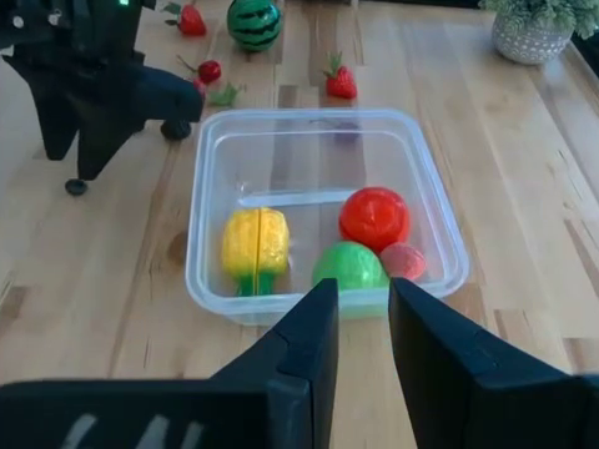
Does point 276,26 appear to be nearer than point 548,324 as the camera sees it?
No

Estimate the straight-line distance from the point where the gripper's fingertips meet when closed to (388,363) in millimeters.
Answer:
177

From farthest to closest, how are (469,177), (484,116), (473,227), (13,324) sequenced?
1. (484,116)
2. (469,177)
3. (473,227)
4. (13,324)

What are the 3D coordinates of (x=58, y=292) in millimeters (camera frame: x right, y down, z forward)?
(-163, 46, 285)

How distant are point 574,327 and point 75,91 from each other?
0.38 m

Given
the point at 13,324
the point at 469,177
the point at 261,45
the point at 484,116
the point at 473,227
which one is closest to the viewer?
the point at 13,324

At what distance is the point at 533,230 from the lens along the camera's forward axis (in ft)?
1.10

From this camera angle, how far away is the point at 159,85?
26.2cm

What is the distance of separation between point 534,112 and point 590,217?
148mm

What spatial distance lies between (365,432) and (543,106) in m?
0.41

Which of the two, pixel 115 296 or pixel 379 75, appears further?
pixel 379 75

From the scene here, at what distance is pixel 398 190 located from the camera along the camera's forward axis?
338mm

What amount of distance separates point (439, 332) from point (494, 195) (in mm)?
329

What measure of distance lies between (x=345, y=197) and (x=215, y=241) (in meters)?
0.11

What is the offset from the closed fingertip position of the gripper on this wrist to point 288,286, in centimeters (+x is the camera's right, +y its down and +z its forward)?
(-2.6, 2.5, 18.7)

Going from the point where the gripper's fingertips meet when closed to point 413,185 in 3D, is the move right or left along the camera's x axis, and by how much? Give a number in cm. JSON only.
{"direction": "right", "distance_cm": 6.8}

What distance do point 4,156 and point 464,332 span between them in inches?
15.94

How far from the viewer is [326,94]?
17.15 inches

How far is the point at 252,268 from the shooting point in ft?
0.89

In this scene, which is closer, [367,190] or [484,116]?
[367,190]

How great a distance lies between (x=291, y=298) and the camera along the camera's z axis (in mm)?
223

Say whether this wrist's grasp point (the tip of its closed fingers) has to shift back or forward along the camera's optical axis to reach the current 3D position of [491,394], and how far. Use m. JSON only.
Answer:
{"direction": "back", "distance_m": 0.058}

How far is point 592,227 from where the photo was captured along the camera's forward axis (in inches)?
13.41

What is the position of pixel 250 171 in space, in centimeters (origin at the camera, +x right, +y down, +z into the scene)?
(-4.2, -4.6, 35.7)

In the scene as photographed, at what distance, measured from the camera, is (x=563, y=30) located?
43.4 centimetres

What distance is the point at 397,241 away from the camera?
0.944 feet

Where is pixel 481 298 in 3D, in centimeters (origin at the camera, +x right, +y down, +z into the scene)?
(13.7, 5.6, 29.6)
